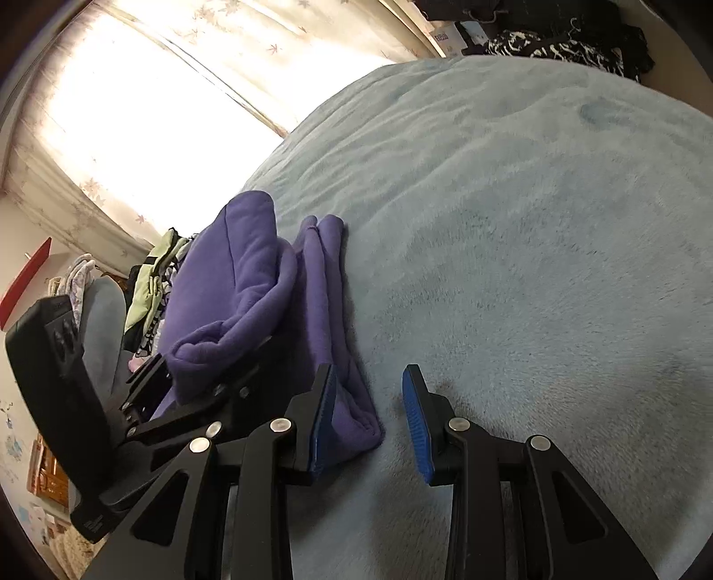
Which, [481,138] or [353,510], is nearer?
[353,510]

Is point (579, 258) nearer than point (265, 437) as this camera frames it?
No

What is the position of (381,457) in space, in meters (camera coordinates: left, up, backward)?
(-0.008, -0.073, -0.113)

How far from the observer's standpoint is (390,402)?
5.02 inches

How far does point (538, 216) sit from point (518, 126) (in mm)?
116

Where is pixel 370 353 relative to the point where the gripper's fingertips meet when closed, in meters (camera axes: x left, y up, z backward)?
(-0.003, 0.008, -0.022)

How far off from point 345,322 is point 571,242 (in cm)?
14.2

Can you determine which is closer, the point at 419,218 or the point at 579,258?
the point at 579,258

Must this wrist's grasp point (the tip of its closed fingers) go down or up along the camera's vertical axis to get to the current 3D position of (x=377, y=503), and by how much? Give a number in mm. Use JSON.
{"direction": "down", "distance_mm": 55}

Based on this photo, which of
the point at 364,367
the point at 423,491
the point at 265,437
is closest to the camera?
the point at 265,437

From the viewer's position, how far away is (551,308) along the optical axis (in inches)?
3.92

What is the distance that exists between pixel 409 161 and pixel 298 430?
0.817 feet

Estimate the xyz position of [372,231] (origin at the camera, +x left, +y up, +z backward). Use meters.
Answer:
(-0.008, 0.055, -0.212)

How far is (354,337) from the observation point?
16.5 cm

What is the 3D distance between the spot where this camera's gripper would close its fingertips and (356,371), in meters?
0.02

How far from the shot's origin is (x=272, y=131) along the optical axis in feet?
3.90

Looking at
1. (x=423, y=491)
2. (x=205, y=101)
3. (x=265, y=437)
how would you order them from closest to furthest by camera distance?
(x=265, y=437) → (x=423, y=491) → (x=205, y=101)

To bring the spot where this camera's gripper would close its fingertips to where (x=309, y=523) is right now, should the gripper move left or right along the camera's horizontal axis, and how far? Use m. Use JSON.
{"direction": "left", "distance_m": 0.030}

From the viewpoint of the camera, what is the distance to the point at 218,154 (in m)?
1.21

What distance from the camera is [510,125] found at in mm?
177

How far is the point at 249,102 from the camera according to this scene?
103.8 centimetres

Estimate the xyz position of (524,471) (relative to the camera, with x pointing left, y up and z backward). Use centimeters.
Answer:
(-4.5, -4.8, -5.6)

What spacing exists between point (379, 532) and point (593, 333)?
4.93 inches

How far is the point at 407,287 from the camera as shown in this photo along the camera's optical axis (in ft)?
0.52

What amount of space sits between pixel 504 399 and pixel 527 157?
0.532 feet

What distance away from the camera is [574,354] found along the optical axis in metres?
0.08

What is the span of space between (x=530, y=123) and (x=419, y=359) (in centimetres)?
21.3
